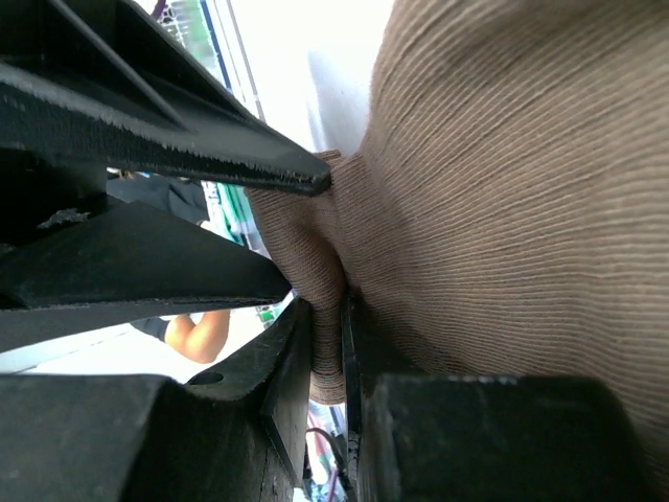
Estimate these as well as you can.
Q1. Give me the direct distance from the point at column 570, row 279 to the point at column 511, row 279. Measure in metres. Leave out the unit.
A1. 0.012

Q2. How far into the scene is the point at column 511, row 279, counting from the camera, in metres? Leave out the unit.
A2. 0.075

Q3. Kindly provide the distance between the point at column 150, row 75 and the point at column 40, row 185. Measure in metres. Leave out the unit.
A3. 0.050

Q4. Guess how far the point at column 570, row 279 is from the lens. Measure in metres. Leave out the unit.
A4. 0.064

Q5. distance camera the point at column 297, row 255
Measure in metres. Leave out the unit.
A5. 0.131

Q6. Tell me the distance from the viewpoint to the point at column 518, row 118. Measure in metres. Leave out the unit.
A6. 0.061

